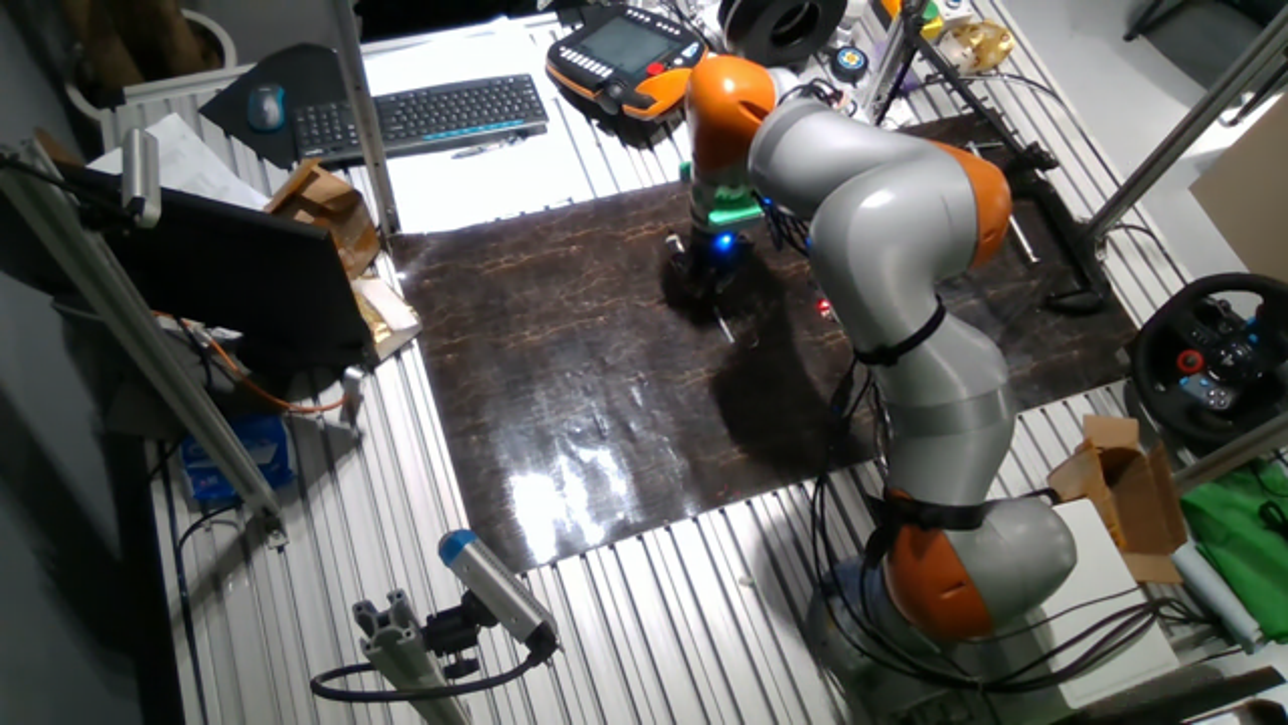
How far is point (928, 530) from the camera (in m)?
0.96
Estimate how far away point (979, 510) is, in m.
0.96
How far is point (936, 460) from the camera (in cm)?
95.6
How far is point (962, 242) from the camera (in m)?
0.92
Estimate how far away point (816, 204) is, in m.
1.07
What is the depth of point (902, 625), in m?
0.99
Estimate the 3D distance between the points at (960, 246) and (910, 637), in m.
0.42
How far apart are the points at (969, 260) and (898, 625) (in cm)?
39.9
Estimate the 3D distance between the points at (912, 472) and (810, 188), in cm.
34.2
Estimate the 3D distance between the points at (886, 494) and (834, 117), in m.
0.44
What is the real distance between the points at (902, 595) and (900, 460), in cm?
14.4
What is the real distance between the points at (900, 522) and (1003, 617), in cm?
14.2
